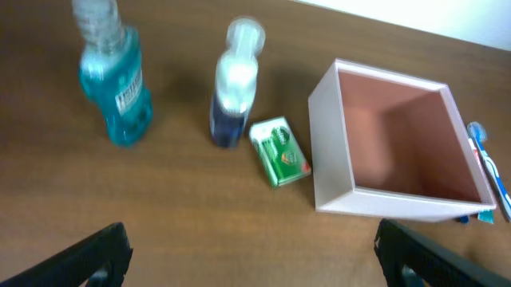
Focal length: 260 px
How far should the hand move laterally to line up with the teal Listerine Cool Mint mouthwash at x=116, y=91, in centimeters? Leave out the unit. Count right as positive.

-13.4

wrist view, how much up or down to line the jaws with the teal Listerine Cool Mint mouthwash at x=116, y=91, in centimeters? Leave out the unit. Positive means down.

-0.9

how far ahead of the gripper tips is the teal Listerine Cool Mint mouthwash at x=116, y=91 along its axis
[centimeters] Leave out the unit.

17.2

